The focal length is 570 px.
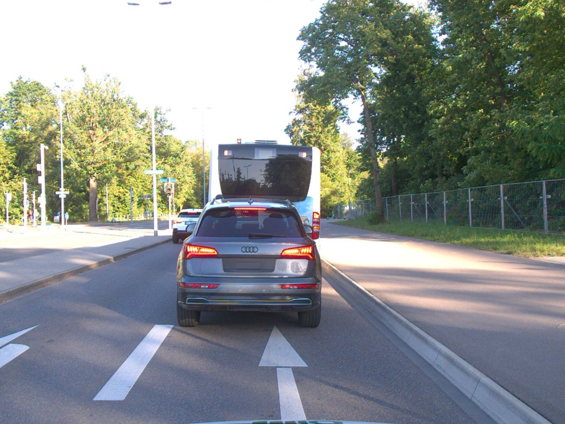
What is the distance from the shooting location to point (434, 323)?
690cm

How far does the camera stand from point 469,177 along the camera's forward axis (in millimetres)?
28935

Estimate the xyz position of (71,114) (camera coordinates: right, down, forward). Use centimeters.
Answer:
(-2535, -1115, 6778)

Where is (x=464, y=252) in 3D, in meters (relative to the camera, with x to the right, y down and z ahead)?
(5.14, 1.08, 16.29)

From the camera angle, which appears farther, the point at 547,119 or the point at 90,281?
the point at 547,119

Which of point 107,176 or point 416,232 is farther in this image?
point 107,176

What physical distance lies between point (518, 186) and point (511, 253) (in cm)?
1061

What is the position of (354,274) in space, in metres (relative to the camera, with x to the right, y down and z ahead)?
(1.49, 1.24, 11.89)

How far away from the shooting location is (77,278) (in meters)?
12.5

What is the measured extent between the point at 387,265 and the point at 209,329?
753cm

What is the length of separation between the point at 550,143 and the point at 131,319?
20.3m

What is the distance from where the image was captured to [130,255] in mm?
18744

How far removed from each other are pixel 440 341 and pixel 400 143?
43411mm

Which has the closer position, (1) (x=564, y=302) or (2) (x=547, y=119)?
(1) (x=564, y=302)

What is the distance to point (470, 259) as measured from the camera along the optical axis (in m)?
14.4

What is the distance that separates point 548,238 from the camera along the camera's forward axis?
1816cm

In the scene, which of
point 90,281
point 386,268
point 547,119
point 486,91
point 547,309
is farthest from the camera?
point 486,91

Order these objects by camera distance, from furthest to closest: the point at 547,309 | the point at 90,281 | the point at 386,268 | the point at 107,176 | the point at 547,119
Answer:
the point at 107,176 > the point at 547,119 > the point at 386,268 > the point at 90,281 > the point at 547,309

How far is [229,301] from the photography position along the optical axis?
670 cm

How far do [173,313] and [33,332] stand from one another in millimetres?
2049

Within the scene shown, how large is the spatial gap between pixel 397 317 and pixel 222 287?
2476 mm

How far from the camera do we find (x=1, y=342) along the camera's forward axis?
641 cm

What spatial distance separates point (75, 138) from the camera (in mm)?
66809
